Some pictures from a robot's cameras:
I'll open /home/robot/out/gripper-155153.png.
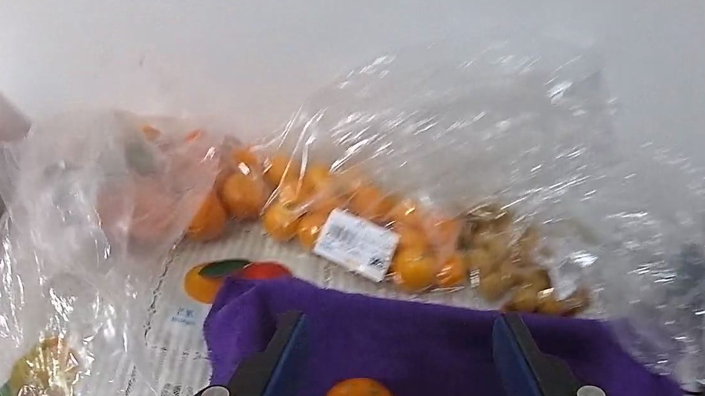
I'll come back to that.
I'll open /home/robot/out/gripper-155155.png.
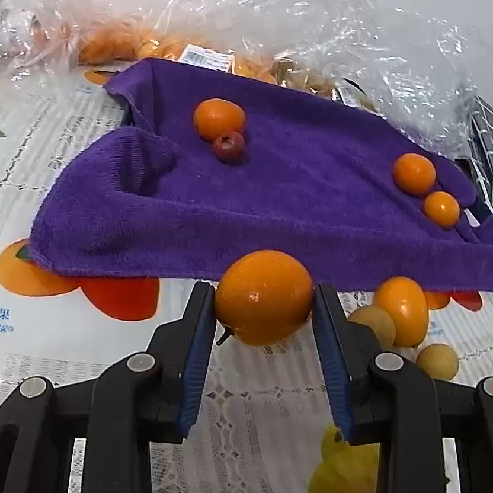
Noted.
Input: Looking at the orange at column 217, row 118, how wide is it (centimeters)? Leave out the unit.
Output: 3.9
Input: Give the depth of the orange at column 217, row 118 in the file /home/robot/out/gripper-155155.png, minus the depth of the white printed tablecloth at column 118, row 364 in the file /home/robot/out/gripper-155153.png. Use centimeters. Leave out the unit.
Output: 8.5
